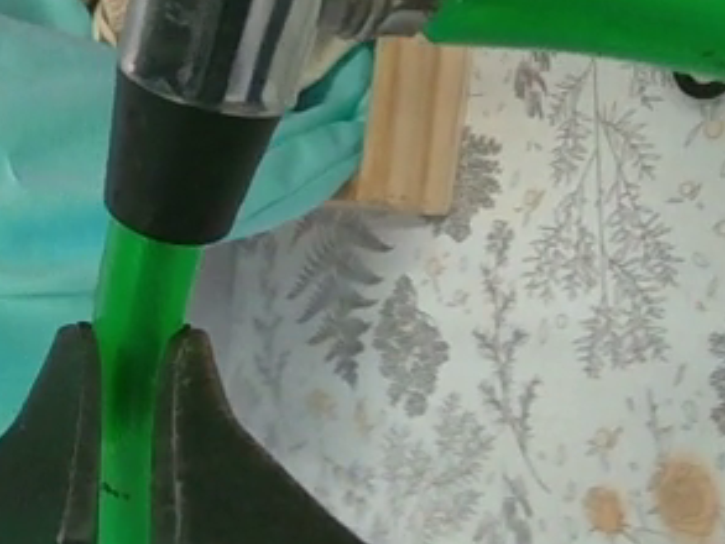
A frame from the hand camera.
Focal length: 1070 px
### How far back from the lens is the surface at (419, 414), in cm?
57.4 cm.

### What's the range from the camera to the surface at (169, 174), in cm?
12.2 cm.

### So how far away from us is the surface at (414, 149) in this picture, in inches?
21.7 in.

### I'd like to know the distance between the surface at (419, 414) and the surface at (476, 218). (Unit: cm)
10.6 cm.

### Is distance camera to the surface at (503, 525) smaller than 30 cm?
No.

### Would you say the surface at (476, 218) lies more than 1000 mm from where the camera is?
No.

